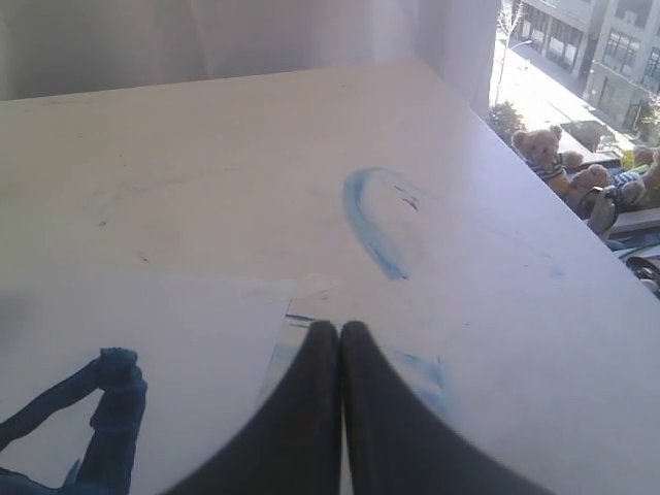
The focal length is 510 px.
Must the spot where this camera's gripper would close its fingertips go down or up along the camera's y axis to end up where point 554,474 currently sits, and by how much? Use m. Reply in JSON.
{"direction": "down", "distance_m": 0.086}

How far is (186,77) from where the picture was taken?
75.8cm

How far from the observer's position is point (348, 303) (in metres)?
0.34

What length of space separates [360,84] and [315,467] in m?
0.62

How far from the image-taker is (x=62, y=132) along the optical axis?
0.58 metres

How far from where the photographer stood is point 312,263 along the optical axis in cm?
37.7

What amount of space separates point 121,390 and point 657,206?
1.18 metres

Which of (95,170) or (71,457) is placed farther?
(95,170)

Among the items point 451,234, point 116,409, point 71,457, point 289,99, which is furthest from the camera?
point 289,99

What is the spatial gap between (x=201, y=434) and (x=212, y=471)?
0.23m

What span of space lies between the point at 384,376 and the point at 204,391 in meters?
0.23

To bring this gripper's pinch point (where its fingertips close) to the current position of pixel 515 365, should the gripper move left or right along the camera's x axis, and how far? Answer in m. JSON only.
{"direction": "right", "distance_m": 0.107}

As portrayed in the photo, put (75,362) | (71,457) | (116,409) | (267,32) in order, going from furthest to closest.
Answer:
(267,32) > (75,362) > (116,409) > (71,457)

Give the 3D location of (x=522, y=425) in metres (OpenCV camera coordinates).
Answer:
(0.101, 0.104, 0.267)

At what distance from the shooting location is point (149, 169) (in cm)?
50.1

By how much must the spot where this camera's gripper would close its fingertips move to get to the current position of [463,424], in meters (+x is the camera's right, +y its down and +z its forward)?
(0.069, 0.071, 0.149)

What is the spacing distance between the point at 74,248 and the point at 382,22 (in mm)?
533

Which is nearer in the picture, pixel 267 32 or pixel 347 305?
pixel 347 305

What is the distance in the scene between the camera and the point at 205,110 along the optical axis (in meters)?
0.61

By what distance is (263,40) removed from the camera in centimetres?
74.3

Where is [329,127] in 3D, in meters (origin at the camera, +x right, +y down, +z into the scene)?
(0.001, -0.108, 0.559)

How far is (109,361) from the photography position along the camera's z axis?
0.31 metres

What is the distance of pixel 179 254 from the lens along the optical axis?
39.4cm

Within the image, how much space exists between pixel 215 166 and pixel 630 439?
39.5 centimetres

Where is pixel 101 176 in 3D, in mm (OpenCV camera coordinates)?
(-220, -47, 495)

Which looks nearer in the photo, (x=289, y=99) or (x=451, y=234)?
(x=451, y=234)

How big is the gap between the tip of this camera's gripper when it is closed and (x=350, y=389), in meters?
0.02
